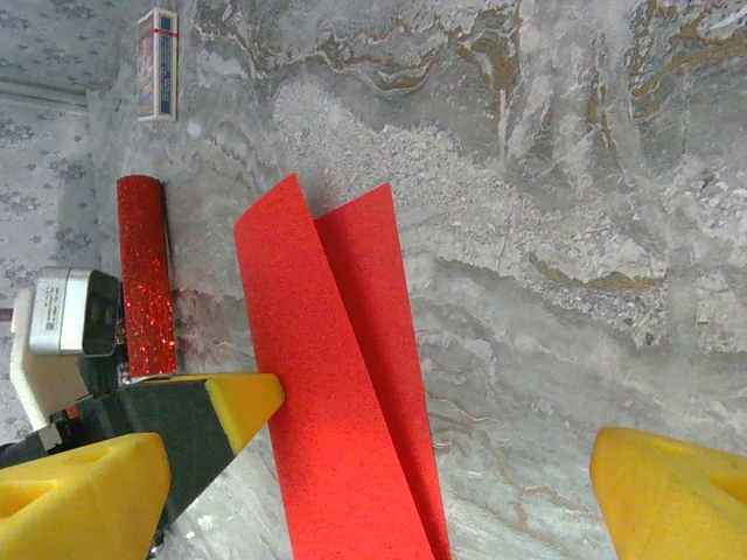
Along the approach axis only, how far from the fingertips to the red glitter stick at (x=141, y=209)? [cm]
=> 33.5 cm
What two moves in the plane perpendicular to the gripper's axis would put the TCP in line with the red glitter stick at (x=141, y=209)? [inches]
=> left 8.4 in / down 1.8 in
